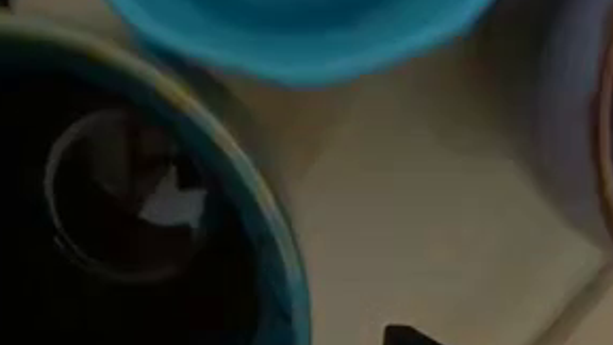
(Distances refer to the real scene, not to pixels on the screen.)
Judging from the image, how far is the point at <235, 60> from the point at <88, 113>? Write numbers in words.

ten centimetres

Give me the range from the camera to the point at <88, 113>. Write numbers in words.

twenty centimetres

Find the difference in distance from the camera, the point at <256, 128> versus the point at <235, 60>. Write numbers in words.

ten centimetres

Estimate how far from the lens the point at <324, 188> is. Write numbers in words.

twenty-two centimetres

